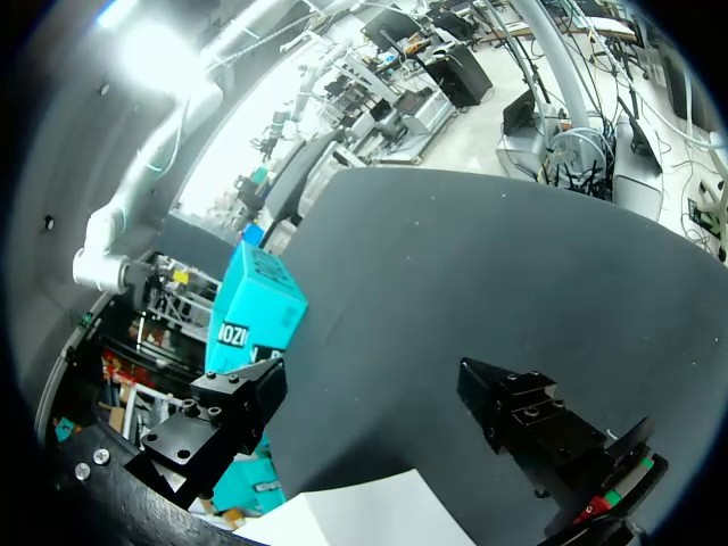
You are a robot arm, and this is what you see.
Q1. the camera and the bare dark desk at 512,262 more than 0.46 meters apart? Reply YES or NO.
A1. NO

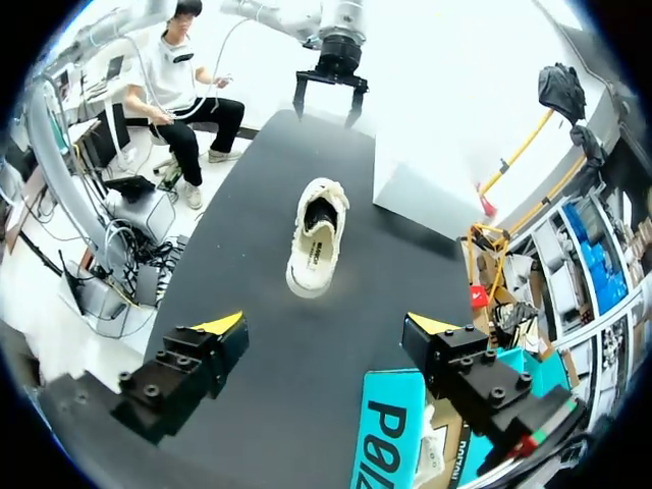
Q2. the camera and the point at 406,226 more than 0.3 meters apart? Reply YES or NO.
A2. YES

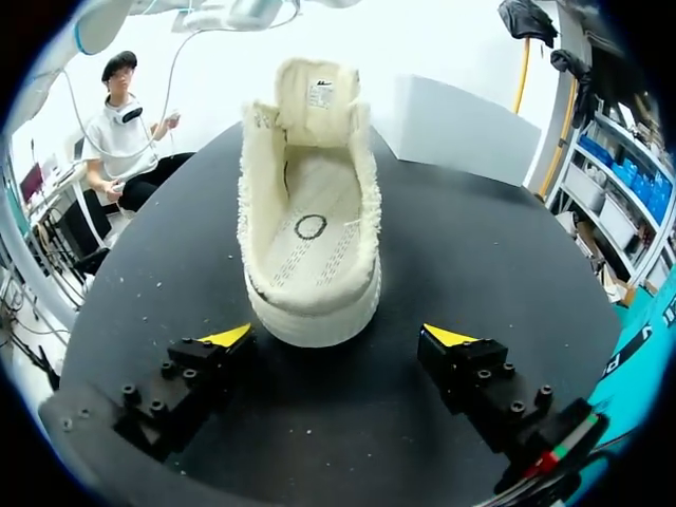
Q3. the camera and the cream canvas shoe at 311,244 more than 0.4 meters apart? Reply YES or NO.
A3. NO

